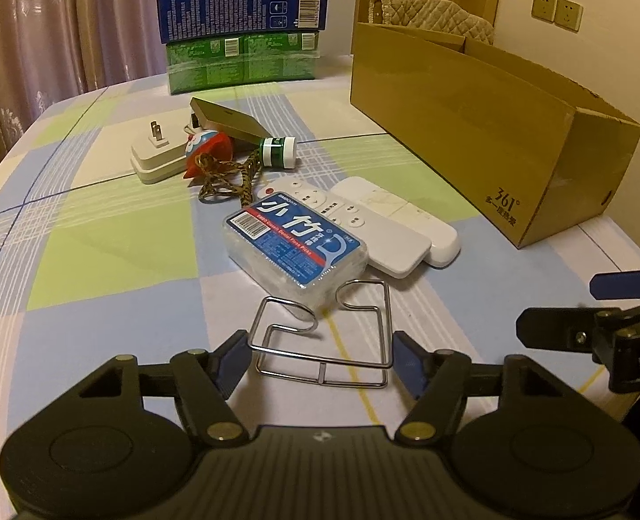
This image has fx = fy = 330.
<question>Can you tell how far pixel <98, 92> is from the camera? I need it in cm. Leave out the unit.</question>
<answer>53</answer>
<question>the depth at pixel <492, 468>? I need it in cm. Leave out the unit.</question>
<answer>5</answer>
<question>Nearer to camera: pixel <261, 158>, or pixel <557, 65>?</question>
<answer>pixel <261, 158></answer>
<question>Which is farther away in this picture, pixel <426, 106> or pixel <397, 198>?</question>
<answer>pixel <426, 106></answer>
